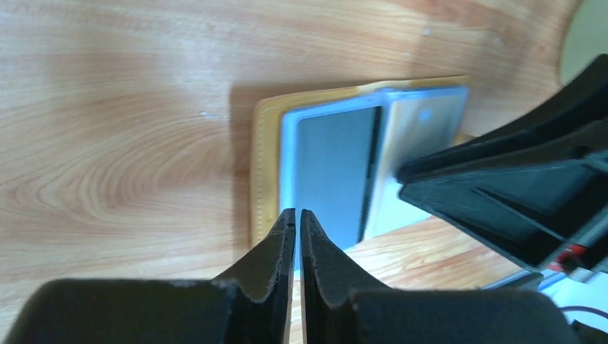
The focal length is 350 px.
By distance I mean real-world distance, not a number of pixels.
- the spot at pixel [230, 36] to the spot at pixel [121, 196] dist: 7.8 centimetres
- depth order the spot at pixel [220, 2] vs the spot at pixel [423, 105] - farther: The spot at pixel [423, 105]
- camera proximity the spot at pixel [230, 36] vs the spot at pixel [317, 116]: The spot at pixel [230, 36]
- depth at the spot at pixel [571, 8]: 25.6 centimetres
